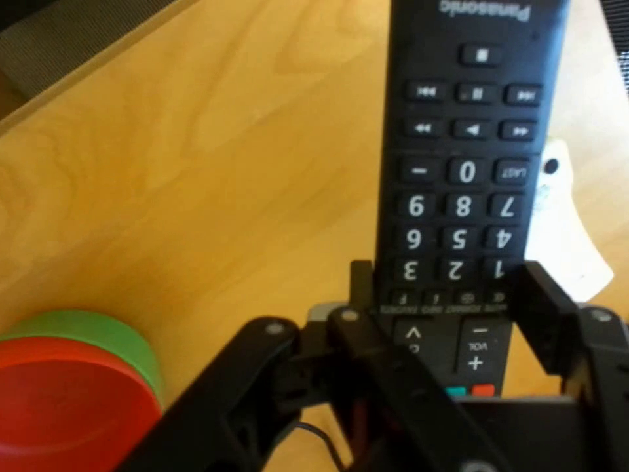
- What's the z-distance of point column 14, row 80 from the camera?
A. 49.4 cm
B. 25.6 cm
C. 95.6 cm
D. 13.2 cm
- C
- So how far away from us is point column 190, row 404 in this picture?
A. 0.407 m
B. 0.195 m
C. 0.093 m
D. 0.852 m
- C
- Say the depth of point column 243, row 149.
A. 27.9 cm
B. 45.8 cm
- A
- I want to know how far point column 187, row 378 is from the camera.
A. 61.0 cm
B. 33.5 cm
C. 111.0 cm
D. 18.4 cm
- B
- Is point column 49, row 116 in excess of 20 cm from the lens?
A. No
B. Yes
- B
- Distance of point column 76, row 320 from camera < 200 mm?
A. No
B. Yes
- A
